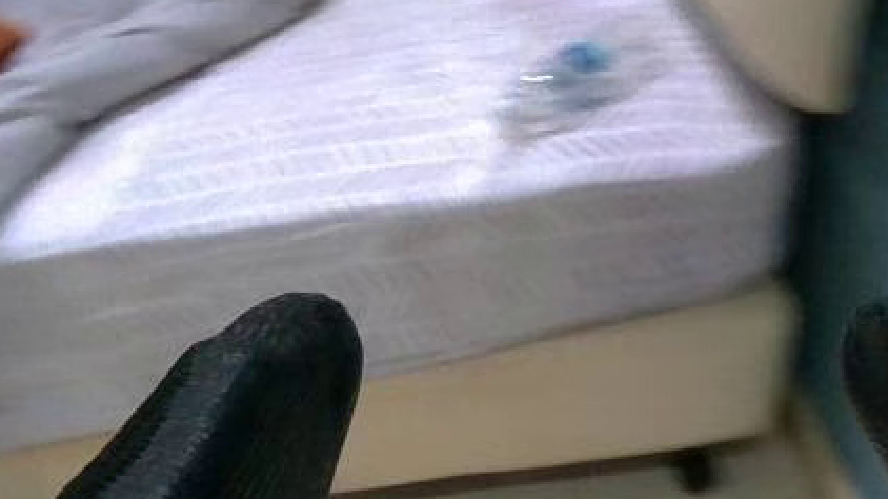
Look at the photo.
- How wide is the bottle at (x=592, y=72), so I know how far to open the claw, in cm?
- 6.7 cm.
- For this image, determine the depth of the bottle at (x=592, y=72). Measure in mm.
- 803 mm.
